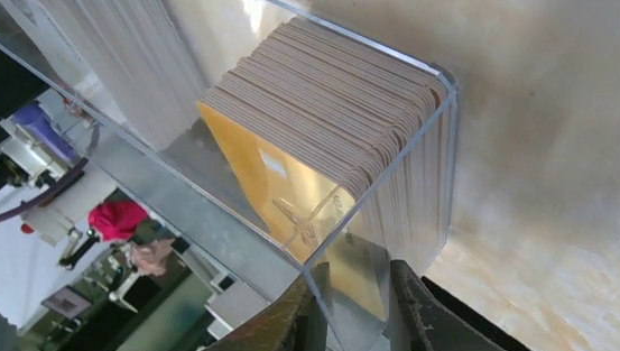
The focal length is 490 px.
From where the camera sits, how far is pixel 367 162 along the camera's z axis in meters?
0.11

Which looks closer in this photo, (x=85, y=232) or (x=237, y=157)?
(x=237, y=157)

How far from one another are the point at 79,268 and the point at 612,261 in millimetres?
3748

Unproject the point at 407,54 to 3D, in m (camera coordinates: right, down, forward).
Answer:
(0.026, -0.032, 0.128)

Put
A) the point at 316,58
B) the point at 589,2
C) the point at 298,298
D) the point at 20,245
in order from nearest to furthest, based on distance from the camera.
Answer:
the point at 589,2, the point at 298,298, the point at 316,58, the point at 20,245

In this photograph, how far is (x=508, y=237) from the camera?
159mm

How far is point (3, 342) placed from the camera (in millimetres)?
970

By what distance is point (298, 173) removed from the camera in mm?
118

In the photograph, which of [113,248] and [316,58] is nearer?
[316,58]

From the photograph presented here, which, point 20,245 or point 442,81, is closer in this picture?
point 442,81

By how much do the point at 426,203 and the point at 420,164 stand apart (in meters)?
0.02

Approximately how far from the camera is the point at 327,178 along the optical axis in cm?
11.0

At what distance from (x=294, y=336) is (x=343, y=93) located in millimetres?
62

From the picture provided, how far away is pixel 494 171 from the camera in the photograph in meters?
0.14

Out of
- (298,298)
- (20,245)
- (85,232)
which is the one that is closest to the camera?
(298,298)

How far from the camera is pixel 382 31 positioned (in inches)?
5.13

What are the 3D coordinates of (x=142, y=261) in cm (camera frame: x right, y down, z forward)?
(-110.9, 58.4, 338.8)

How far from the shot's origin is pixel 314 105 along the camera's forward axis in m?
0.12

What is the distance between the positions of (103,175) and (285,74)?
3.234 feet

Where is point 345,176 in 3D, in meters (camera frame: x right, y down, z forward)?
(0.008, 0.000, 0.109)

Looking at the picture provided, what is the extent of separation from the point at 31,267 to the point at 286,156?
3919mm

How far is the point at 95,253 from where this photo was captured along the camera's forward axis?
3.50 meters

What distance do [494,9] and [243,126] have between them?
64mm
